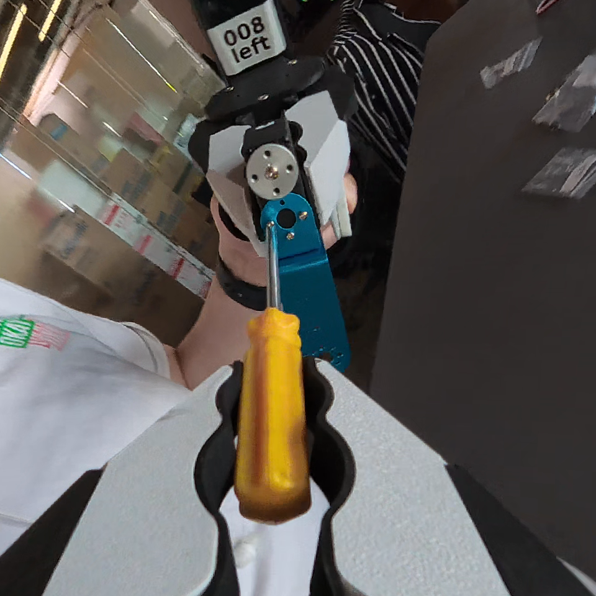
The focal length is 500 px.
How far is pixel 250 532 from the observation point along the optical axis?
274mm

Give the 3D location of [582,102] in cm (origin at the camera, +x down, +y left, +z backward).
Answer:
(-13.9, -21.9, -43.7)

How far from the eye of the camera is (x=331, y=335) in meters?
0.241

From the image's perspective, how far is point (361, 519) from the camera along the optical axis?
76 mm

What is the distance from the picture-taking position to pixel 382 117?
66.68 inches

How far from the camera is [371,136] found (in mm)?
1750

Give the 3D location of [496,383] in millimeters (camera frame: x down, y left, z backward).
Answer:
(58, -123, -309)

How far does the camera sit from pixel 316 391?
122 mm

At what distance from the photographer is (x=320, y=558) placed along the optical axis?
7.0 centimetres

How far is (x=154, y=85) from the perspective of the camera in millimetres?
3794

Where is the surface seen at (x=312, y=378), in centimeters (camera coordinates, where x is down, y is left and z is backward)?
(2.2, -0.4, -12.3)

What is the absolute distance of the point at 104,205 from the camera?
301.3cm
